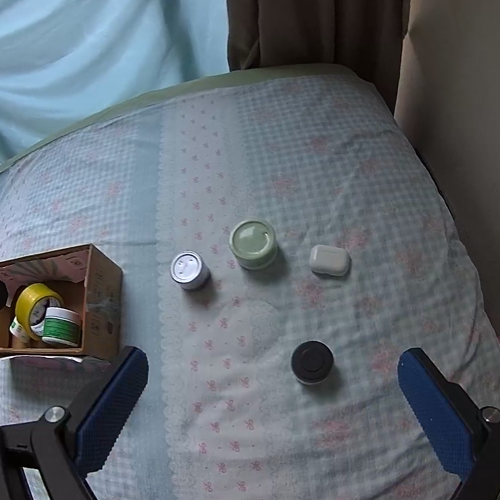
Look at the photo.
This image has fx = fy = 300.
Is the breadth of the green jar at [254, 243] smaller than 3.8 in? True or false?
True.

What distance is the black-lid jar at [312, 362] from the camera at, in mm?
347 mm.

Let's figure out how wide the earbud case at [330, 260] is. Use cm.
6.1 cm.

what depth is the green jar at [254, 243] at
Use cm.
43.0 cm.

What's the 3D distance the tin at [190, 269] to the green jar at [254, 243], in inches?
4.0 in.

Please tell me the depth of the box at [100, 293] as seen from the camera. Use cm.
40.0 cm.

